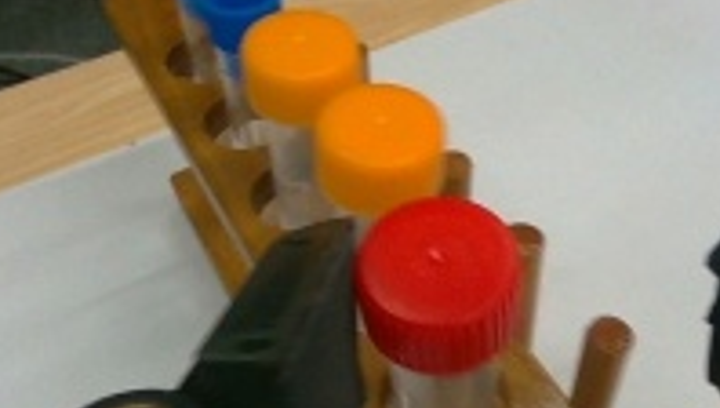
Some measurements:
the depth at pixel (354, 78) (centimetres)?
14.2
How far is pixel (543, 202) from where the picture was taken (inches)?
11.2
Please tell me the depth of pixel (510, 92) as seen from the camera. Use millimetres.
330
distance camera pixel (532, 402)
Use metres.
0.134
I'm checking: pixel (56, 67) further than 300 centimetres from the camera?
No
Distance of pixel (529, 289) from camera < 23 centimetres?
Yes
